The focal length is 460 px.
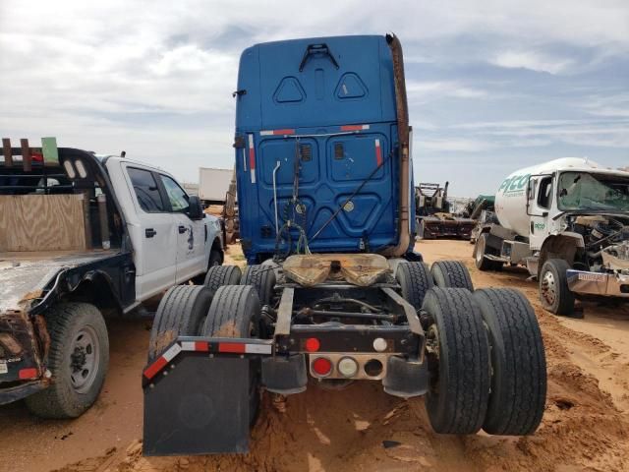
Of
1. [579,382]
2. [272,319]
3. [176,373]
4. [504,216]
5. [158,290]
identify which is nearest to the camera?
[176,373]

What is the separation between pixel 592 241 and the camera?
7539 millimetres

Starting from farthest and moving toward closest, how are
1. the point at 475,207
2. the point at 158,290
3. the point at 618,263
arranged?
1. the point at 475,207
2. the point at 618,263
3. the point at 158,290

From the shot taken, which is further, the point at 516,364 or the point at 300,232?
the point at 300,232

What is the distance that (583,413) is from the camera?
3.64 m

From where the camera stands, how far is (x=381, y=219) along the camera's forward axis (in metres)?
5.45

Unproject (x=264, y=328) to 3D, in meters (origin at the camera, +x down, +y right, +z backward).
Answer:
(0.71, -0.38, -3.52)

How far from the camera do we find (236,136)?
17.7 feet

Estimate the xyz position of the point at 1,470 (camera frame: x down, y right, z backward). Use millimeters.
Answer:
(1523, -2034, -2988)

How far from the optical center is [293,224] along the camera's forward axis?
539 cm

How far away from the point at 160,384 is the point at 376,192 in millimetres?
3492

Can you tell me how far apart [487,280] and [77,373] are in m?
9.14

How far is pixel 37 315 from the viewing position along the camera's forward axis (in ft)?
9.94

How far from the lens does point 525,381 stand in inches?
108

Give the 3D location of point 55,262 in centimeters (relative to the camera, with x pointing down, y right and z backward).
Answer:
(22, -217, -385)

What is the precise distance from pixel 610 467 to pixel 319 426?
191 centimetres

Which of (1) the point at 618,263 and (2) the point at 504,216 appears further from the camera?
(2) the point at 504,216

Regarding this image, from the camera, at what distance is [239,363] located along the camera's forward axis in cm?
262

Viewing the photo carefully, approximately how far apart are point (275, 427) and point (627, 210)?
7.69 meters

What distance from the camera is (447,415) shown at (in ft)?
9.07

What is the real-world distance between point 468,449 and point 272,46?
455 cm

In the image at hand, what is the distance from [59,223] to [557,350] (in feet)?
18.7

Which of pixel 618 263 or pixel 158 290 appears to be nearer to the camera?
pixel 158 290
